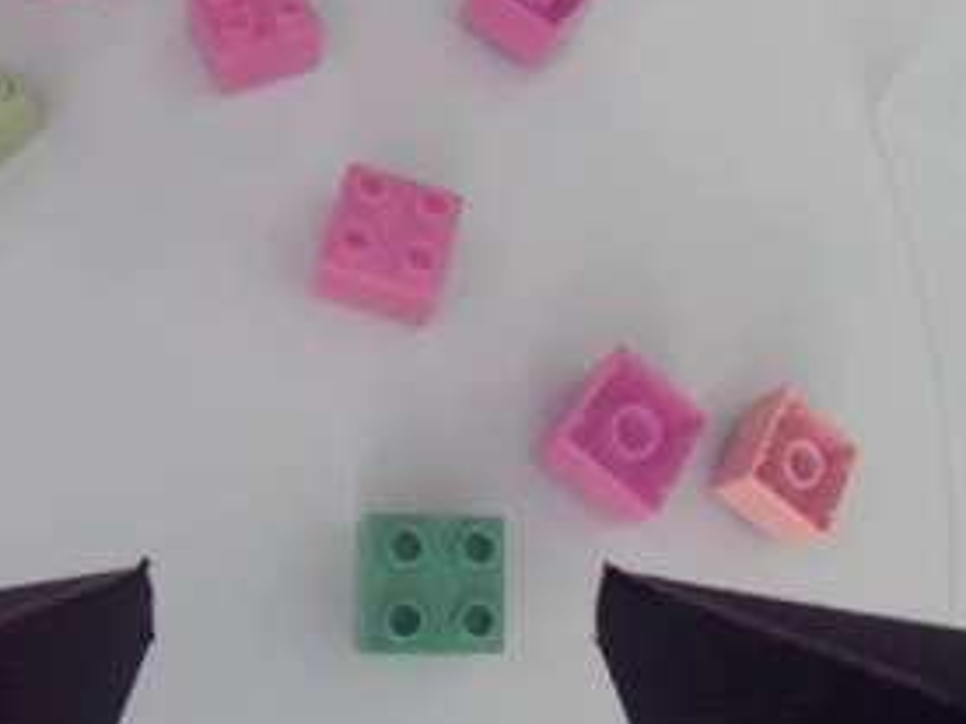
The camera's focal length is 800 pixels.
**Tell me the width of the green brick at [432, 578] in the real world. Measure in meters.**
The real-world width of the green brick at [432, 578] is close to 0.032 m.

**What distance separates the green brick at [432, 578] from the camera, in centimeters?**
The green brick at [432, 578] sits 17.2 cm from the camera.

